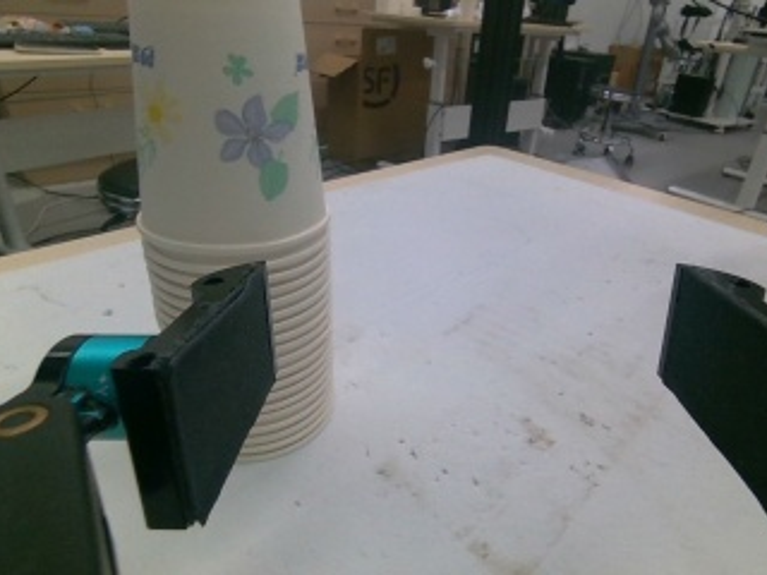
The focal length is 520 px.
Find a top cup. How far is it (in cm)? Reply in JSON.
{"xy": [226, 123], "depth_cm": 16.2}
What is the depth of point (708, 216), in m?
0.57
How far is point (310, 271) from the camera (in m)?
0.20
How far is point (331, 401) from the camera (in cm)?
25.3
